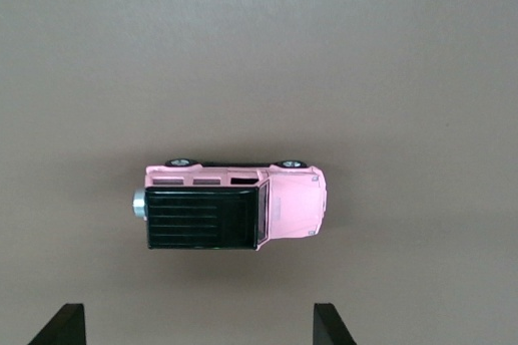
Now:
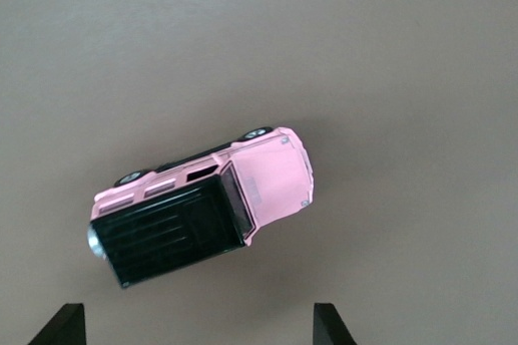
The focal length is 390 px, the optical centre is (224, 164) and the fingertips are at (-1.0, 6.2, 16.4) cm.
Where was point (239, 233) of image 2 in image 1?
[256, 238]
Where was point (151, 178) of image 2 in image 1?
[199, 170]
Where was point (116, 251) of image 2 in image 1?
[157, 217]
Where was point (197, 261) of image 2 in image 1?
[216, 248]
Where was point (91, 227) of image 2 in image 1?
[142, 191]
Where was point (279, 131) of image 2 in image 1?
[312, 170]
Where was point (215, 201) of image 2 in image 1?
[248, 207]
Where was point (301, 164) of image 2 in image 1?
[319, 202]
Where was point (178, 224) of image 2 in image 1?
[213, 214]
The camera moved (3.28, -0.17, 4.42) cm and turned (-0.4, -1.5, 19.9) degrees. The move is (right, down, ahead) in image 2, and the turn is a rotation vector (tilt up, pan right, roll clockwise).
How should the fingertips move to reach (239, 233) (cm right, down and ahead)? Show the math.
Match in image 1: (256, 238)
Lens distortion: small
With the camera's turn undone = (256, 238) rotated by (0.4, 1.5, -19.9) degrees = (289, 218)
Disparity in x = 289 − 239 = 50 px
Pixels from centre = 289 − 224 = 65 px
Depth = (focal length × move right − pixels from centre × move ahead) / disparity = (390 × 3.28 − 65 × 4.42) / 50 = (1279.2 − 287.3) / 50 = 991.9 / 50 = 19.8 cm
Right of the camera = (x − centre x) × depth / focal length = (239 − 224) × 19.8 / 390 = 0.8 cm
Down from the camera = (y − centre y) × depth / focal length = (233 − 164) × 19.8 / 390 = 3.5 cm
From the fingertips = (right, down, depth) − fingertips = (0.8, 3.5, 19.8) − (-1.0, 6.2, 16.4) = (1.8, -2.7, 3.4) cm
Between the fingers? no
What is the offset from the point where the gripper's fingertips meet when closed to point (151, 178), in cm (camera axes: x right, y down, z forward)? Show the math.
Match in image 1: (199, 170)
Lens distortion: small
With the camera's turn undone = (199, 170) rotated by (0.4, 1.5, -19.9) degrees = (212, 174)
Disparity in x = 212 − 151 = 61 px
Pixels from centre = 212 − 224 = -12 px
Depth = (focal length × move right − pixels from centre × move ahead) / disparity = (390 × 3.28 − (-12) × 4.42) / 61 = (1279.2 − (-53.04)) / 61 = 1332.24 / 61 = 21.8 cm
Right of the camera = (x − centre x) × depth / focal length = (151 − 224) × 21.8 / 390 = -4.1 cm
Down from the camera = (y − centre y) × depth / focal length = (178 − 164) × 21.8 / 390 = 0.8 cm
From the fingertips = (right, down, depth) − fingertips = (-4.1, 0.8, 21.8) − (-1.0, 6.2, 16.4) = (-3.1, -5.4, 5.4) cm
Between the fingers? no
